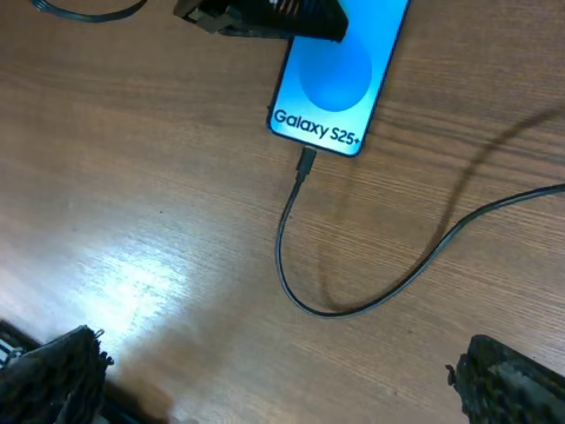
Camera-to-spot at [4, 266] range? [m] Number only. 0.515
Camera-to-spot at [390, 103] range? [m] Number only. 0.285
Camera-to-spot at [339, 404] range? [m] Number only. 0.308
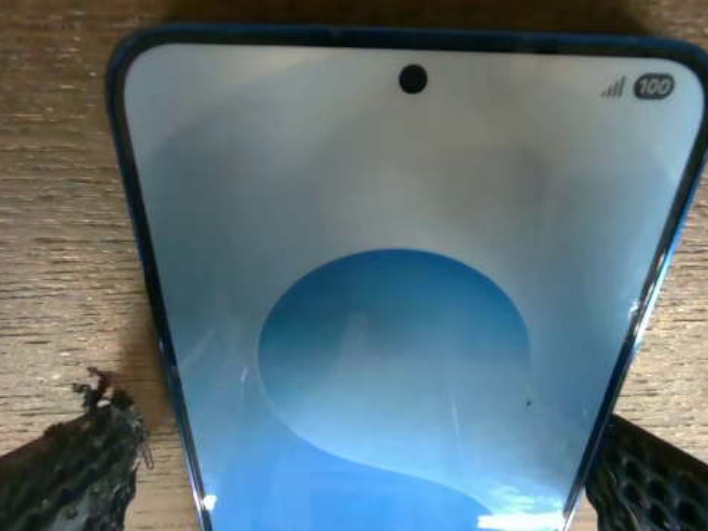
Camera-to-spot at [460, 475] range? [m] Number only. 0.089
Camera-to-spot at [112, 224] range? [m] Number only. 0.078
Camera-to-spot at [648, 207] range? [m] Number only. 0.063
